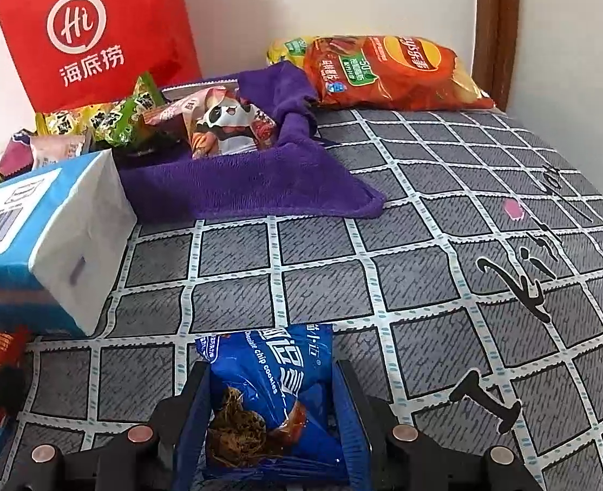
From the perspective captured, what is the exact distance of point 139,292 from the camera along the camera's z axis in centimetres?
15.5

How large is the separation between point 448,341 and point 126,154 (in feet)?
0.786

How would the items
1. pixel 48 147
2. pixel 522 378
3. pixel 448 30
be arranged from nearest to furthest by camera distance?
pixel 522 378 → pixel 48 147 → pixel 448 30

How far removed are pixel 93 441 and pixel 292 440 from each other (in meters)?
0.084

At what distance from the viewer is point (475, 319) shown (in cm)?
13.0

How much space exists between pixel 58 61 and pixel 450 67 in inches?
18.02

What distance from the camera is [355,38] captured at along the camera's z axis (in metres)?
0.303

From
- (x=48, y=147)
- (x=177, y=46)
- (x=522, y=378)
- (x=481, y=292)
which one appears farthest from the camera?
(x=177, y=46)

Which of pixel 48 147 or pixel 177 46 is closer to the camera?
pixel 48 147

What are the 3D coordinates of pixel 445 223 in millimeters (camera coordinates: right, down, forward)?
(82, -14, 177)

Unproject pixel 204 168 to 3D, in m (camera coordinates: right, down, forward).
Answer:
(-0.052, -0.043, 0.175)

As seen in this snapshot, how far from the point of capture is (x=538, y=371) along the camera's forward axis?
10.8 cm

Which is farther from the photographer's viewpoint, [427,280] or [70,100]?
[70,100]

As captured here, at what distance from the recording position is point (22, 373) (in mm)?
113

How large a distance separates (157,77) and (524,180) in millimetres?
396

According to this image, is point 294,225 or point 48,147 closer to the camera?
point 294,225

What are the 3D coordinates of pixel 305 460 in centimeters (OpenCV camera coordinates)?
(0.3, 6.7, 8.9)

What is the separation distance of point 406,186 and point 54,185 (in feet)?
0.664

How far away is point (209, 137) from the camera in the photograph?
0.191m

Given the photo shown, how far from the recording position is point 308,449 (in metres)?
0.091

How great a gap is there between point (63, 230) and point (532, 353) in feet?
0.697

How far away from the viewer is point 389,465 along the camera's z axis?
0.065 metres

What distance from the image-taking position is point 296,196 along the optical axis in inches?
7.33
